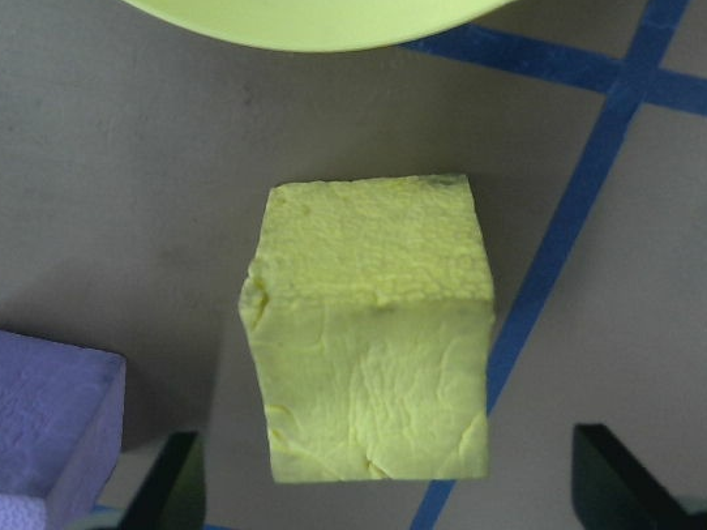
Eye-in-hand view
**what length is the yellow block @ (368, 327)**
Somewhere around 8.3 cm.

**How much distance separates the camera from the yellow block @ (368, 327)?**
It's roughly 13.6 cm from the lens.

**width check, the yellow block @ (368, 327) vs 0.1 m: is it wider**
no

